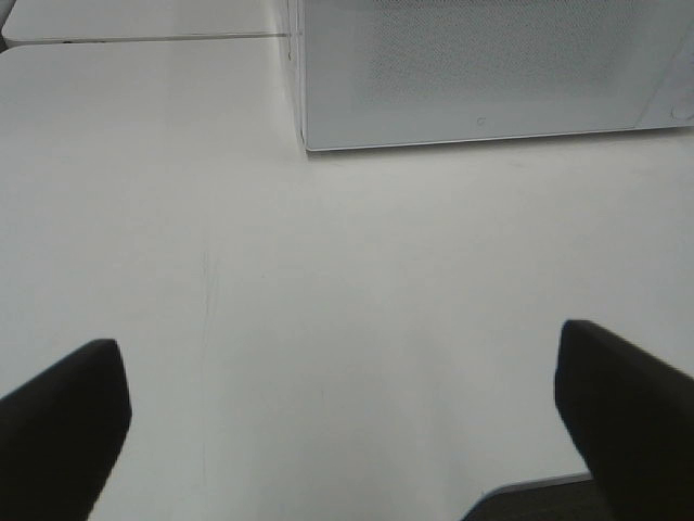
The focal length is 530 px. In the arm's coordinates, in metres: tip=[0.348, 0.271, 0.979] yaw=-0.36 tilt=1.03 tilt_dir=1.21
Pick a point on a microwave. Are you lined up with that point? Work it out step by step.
Microwave: pixel (388, 73)
Spot straight below the gripper: below the image
Error right in the image ≈ 0.047 m
Error up in the image ≈ 0.367 m
Image right, in the arm's axes = (cos(yaw), sin(yaw)) = (cos(-0.36), sin(-0.36)) = (0.936, -0.352)
Image up, in the arm's axes = (-sin(yaw), cos(yaw)) = (0.352, 0.936)
Move = error right · image right + error up · image up = 0.047 · (0.936, -0.352) + 0.367 · (0.352, 0.936) = (0.173, 0.327) m
New position = tip + move = (0.348, 0.271) + (0.173, 0.327) = (0.521, 0.598) m
Length of the move = √(0.173² + 0.327²) = 0.370 m
Lined up (within 0.02 m)? 0.370 ≥ 0.02, so no
